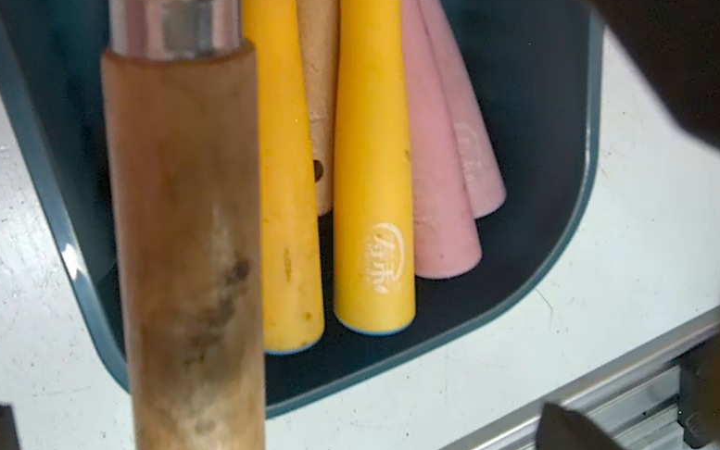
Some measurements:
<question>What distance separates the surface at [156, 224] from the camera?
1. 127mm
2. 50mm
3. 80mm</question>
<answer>3. 80mm</answer>
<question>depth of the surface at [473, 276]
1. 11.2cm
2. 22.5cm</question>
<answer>2. 22.5cm</answer>
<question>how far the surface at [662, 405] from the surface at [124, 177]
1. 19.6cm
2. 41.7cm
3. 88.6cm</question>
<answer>2. 41.7cm</answer>
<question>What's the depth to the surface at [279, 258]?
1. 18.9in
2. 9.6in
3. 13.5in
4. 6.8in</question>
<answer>4. 6.8in</answer>
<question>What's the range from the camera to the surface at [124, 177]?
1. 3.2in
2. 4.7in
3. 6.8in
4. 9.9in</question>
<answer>1. 3.2in</answer>
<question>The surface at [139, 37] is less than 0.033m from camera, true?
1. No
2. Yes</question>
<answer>1. No</answer>
